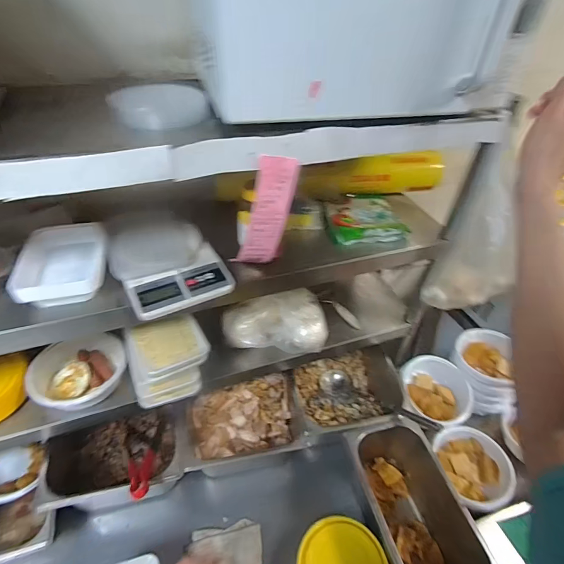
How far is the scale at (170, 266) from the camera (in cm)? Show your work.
Edges: (113, 277), (209, 242)
Actual span ≈ 17.3 cm
Span in the image = √((209 - 113)² + (277 - 242)²) = 102 px
Focal length ≈ 370 px
Distance = focal length × actual span / span in the image = 370 × 17.3 / 102 = 62.8 cm
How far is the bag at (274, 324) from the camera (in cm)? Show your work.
Edges: (223, 334), (325, 316)
Actual span ≈ 22.9 cm
Span in the image = √((325 - 223)² + (334 - 316)²) = 104 px
Distance = focal length × actual span / span in the image = 370 × 22.9 / 104 = 81.5 cm
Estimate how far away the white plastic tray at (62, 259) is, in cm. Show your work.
Edges: (11, 270), (106, 269)
Actual span ≈ 15.4 cm
Span in the image = √((106 - 11)² + (270 - 269)²) = 95 px
Distance = focal length × actual span / span in the image = 370 × 15.4 / 95 = 60.0 cm
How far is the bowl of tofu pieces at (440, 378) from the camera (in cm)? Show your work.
Edges: (403, 390), (472, 390)
Actual span ≈ 17.8 cm
Span in the image = 472 - 403 = 69 px
Distance = focal length × actual span / span in the image = 370 × 17.8 / 69 = 95.4 cm
